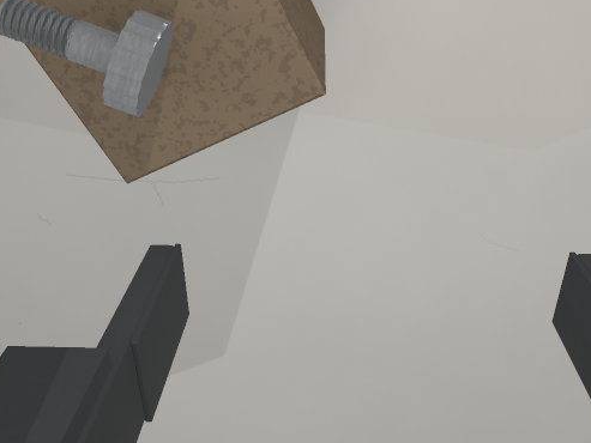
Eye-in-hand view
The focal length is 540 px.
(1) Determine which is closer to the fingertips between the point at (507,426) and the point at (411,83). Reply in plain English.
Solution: The point at (411,83), it's closer.
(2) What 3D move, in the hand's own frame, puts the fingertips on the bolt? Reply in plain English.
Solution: It's 52 mm to the left, 53 mm up and 1 mm forward.
